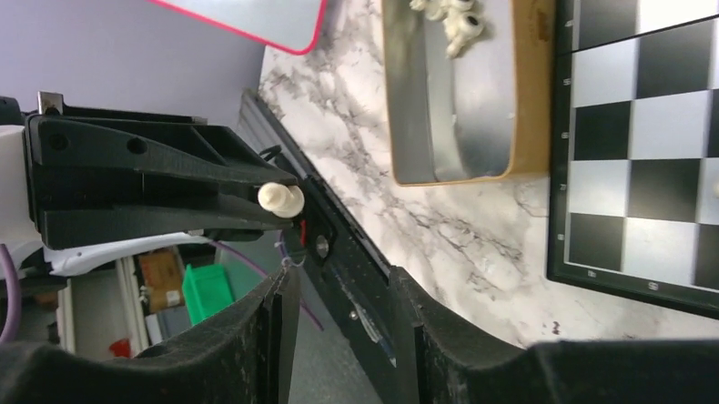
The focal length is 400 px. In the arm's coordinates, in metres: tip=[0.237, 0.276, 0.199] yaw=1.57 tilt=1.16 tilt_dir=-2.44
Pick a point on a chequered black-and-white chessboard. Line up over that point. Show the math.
Chequered black-and-white chessboard: at (645, 237)
Where the gripper would land: (573, 234)
Error right in the image ≈ 0.039 m
Error up in the image ≈ 0.003 m
Image right, in the arm's axes = (cos(yaw), sin(yaw)) = (cos(1.57), sin(1.57)) = (0.001, 1.000)
Image up, in the arm's axes = (-sin(yaw), cos(yaw)) = (-1.000, 0.001)
Move = error right * image right + error up * image up = 0.039 * (0.001, 1.000) + 0.003 * (-1.000, 0.001) = (-0.003, 0.039) m
Target = tip + move = (0.237, 0.276) + (-0.003, 0.039) = (0.234, 0.315) m
Distance to move = sqrt((-0.003)^2 + 0.039^2) = 0.039 m
Lined up to begin with (within 0.02 m)? 0.039 >= 0.02, so no
